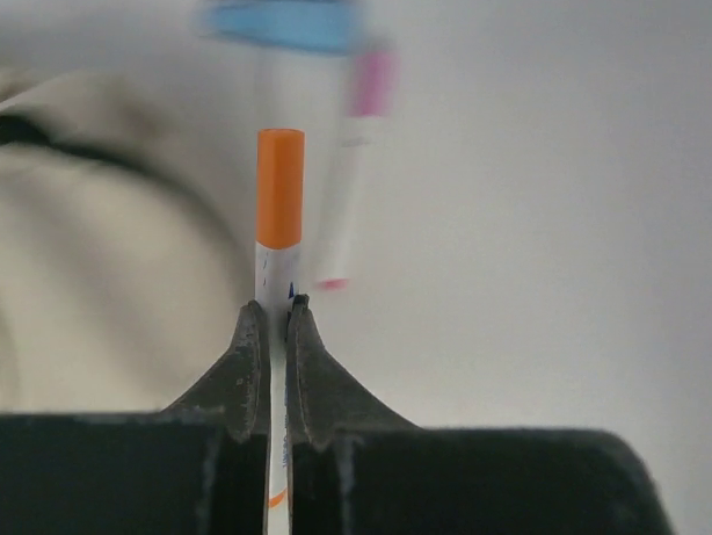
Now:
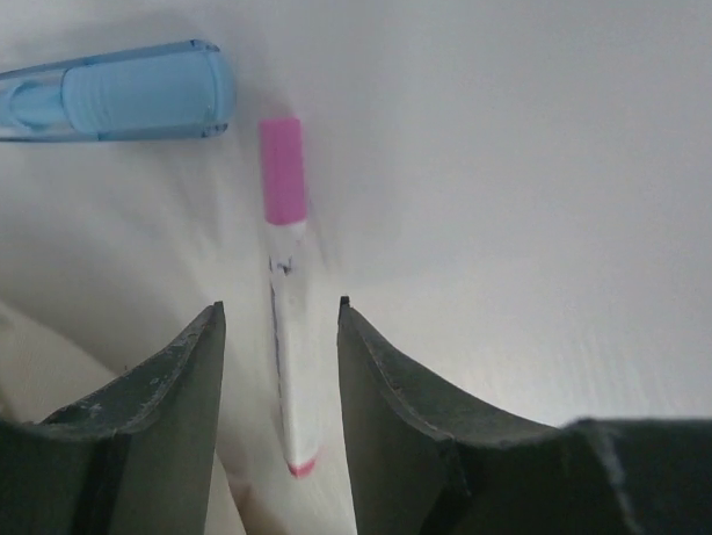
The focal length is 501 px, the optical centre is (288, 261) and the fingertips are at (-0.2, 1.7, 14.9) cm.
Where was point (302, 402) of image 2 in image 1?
[348, 233]
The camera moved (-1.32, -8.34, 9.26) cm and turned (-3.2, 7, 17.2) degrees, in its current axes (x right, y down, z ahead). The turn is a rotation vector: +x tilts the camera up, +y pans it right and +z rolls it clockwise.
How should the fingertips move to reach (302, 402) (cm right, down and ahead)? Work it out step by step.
In image 1: (348, 233)
Lens distortion: small
With the camera's turn undone = (348, 233) rotated by (3.2, -7, -17.2) degrees = (272, 198)
Disparity in y = 198 − 402 = -204 px
Pixels from centre = 198 − 261 = -63 px
Depth = (focal length × move down − pixels from centre × move ahead) / disparity = (501 × (-8.34) − (-63) × 9.26) / (-204) = (-4178.34 − (-583.38)) / (-204) = -3594.96 / (-204) = 17.6 cm
Right of the camera = (x − centre x) × depth / focal length = (302 − 288) × 17.6 / 501 = 0.5 cm
Down from the camera = (y − centre y) × depth / focal length = (402 − 261) × 17.6 / 501 = 5.0 cm
Offset = (right, down, depth) − fingertips = (0.5, 5.0, 17.6) − (-0.2, 1.7, 14.9) = (0.7, 3.3, 2.7) cm
Between the fingers? no
